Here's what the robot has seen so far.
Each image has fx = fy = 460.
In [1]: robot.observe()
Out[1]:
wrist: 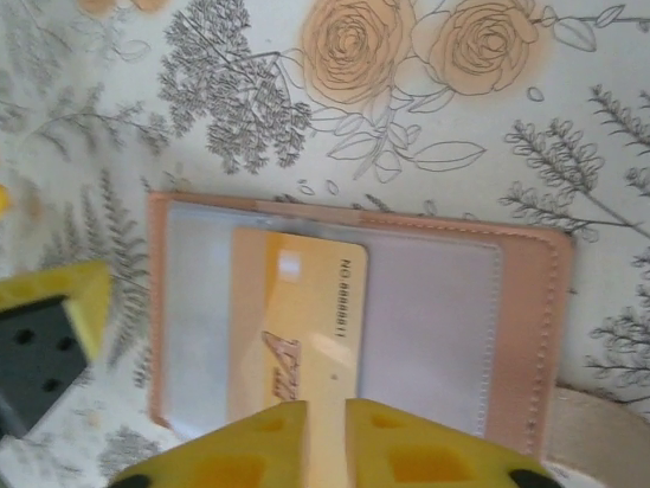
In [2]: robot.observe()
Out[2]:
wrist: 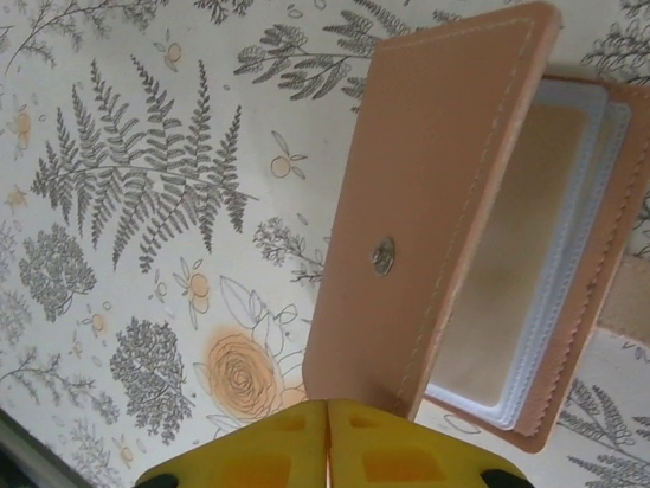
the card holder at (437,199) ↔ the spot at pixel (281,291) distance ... 10 cm
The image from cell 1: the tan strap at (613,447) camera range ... 11 cm
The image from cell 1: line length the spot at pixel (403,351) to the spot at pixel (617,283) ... 6 cm
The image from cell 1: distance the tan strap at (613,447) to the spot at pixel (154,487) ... 11 cm
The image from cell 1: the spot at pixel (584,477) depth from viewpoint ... 12 cm
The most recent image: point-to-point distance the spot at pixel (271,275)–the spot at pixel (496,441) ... 10 cm
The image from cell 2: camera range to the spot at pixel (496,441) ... 14 cm
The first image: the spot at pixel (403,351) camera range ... 14 cm
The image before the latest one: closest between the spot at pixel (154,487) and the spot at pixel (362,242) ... The spot at pixel (154,487)
